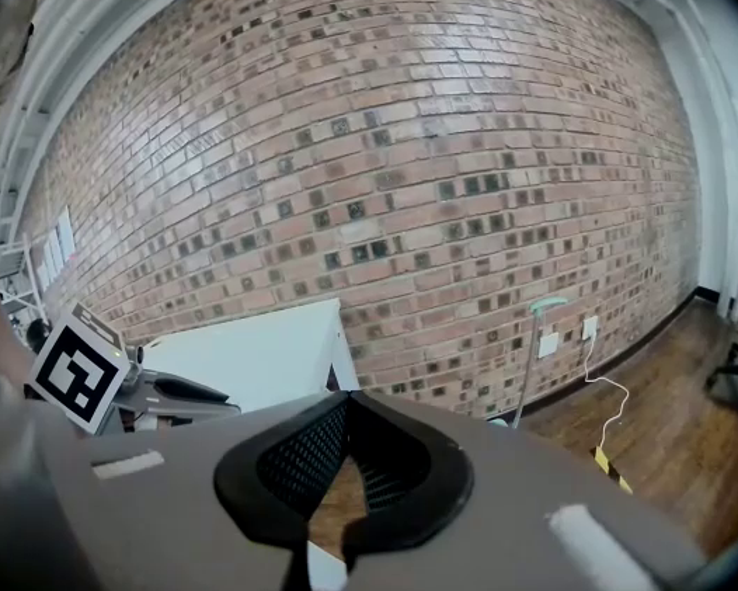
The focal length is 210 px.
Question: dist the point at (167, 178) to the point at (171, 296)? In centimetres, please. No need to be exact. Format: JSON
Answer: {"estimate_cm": 43}

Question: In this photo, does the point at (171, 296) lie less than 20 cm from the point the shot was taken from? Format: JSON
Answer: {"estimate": false}

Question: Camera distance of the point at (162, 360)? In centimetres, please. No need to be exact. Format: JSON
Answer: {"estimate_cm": 44}

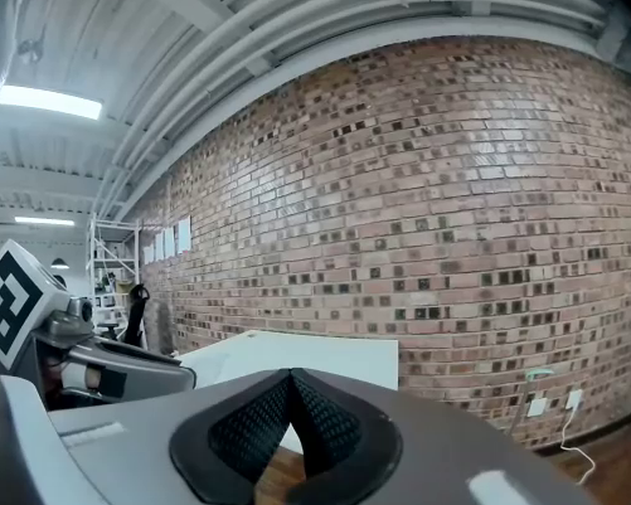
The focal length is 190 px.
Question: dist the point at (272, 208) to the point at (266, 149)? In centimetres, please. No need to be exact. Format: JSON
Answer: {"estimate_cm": 41}

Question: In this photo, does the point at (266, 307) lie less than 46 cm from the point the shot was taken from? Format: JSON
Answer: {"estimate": false}

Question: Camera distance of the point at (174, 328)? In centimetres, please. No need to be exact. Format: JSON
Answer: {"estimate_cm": 142}

